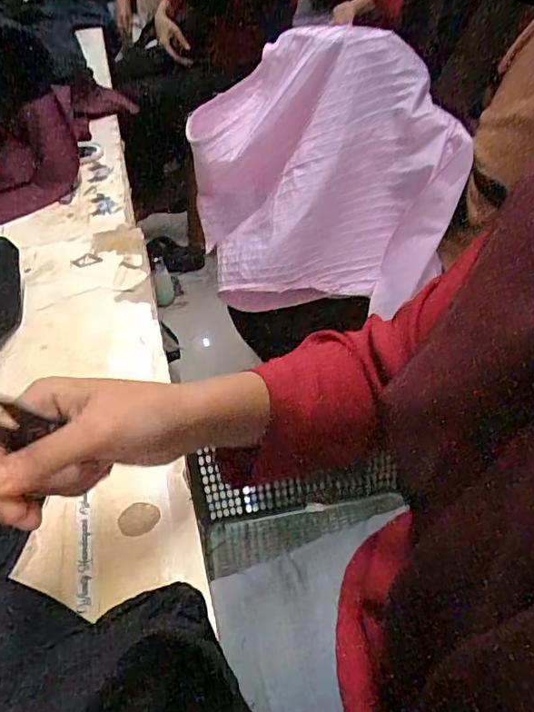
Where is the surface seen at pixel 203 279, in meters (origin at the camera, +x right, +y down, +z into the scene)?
(-0.212, -0.258, 1.812)

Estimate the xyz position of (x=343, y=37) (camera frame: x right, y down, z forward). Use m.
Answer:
(0.098, -0.408, 0.690)

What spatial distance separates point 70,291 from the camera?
54.8 cm

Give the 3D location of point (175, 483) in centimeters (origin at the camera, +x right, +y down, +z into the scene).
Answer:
(-6.3, 8.8, 37.3)

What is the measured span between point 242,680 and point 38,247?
48.3 cm

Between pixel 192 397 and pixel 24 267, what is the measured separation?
0.380 metres

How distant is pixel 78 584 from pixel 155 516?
61 millimetres

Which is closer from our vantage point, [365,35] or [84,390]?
[84,390]

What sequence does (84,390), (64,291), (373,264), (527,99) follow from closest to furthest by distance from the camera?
(84,390) < (64,291) < (527,99) < (373,264)

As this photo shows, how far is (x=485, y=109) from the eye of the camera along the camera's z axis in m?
0.744

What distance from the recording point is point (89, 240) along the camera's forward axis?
0.613 meters

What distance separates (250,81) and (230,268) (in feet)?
0.869

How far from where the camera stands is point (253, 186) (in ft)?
2.917

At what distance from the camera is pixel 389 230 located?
33.03 inches

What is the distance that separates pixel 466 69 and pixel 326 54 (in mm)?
202

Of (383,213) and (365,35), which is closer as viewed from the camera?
(365,35)

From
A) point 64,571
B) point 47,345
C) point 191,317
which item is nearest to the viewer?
point 64,571

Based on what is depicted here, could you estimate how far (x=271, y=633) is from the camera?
0.467 metres

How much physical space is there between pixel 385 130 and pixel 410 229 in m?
0.141

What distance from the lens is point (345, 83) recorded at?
706mm

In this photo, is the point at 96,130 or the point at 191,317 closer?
the point at 96,130

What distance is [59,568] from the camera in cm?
33.6

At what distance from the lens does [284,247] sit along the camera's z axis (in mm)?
784
